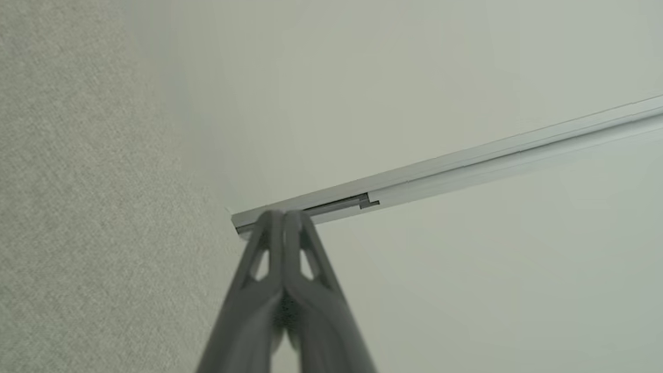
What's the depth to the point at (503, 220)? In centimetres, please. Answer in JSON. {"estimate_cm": 76.5}
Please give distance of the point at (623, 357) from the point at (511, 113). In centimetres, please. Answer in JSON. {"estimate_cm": 57.2}
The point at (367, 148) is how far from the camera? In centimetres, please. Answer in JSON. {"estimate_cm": 72.0}
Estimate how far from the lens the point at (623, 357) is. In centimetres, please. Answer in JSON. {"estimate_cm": 87.5}
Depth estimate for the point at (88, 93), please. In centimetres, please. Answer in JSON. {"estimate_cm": 26.5}
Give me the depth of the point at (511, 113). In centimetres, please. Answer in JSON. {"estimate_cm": 68.7}
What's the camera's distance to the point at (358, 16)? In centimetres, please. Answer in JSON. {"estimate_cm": 63.5}
